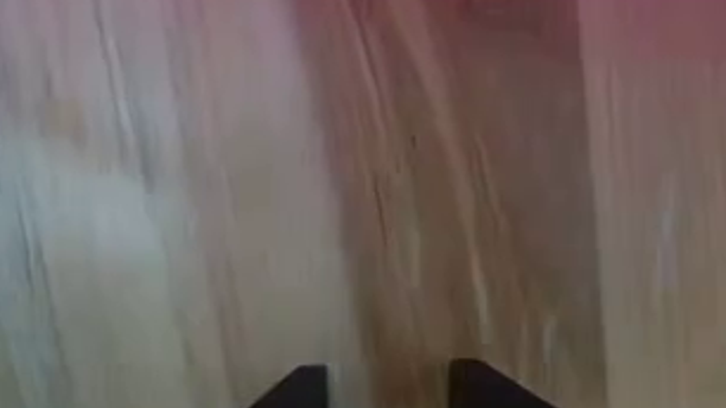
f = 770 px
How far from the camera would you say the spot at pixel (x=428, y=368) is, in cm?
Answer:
10.7 cm
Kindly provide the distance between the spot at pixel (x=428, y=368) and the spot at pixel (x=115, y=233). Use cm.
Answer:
4.7 cm
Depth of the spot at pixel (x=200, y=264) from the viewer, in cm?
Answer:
10.5 cm
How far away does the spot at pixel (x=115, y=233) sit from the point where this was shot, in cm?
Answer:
10.4 cm
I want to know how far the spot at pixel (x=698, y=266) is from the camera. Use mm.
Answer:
110 mm
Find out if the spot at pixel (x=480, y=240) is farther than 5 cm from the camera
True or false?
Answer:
true
